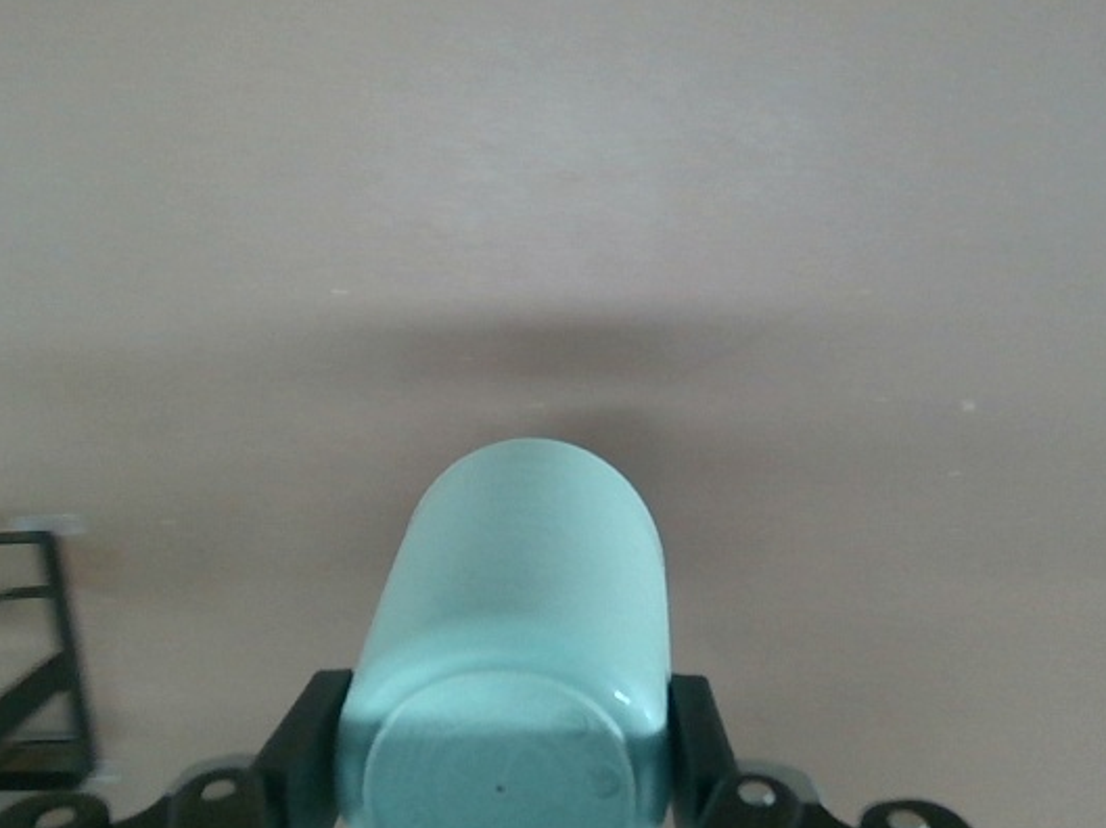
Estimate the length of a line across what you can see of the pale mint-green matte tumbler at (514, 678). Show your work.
Real size ≈ 5.3 cm
Opposite edges: (354, 678), (667, 678)
Size in the image = 667 - 354 = 313 px
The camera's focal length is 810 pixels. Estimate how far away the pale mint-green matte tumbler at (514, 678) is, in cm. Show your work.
Depth = focal length * real size / size in the image = 810 * 5.3 / 313 = 13.7 cm
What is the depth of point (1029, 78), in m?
0.339
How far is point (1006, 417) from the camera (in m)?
0.370
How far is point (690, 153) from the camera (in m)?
0.345
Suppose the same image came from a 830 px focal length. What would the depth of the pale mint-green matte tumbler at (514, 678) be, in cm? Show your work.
Depth = focal length * real size / size in the image = 830 * 5.3 / 313 = 14.1 cm
